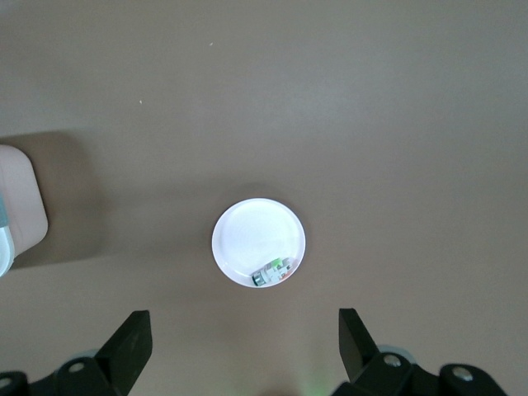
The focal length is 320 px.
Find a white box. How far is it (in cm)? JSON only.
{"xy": [17, 207], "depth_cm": 53.1}
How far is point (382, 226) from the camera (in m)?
0.65
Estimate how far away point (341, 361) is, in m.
0.70
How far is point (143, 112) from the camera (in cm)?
59.4
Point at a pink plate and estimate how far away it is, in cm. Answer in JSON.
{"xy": [247, 230], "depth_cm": 64.0}
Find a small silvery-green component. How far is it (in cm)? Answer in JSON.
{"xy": [273, 271], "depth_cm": 62.8}
